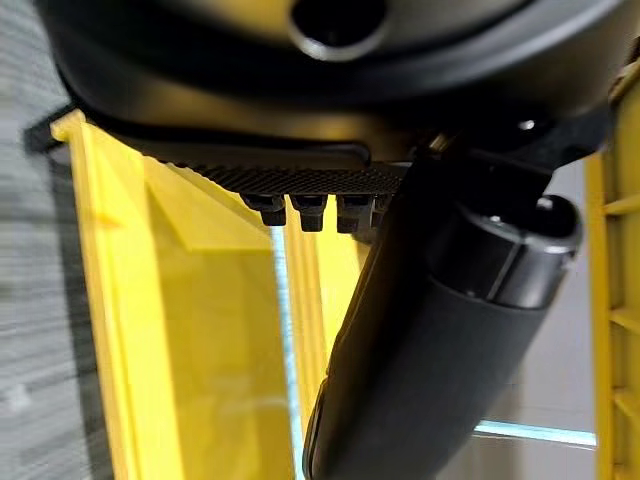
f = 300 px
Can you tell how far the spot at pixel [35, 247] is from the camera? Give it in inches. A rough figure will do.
21 inches
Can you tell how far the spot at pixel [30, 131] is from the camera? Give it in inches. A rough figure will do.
21 inches
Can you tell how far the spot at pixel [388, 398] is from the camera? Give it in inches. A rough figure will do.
3 inches
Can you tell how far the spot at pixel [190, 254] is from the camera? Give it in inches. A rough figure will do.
24 inches
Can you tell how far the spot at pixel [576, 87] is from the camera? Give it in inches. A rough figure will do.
2 inches
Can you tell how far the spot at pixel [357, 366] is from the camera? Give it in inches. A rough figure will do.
3 inches
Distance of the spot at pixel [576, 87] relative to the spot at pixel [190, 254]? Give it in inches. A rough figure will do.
26 inches
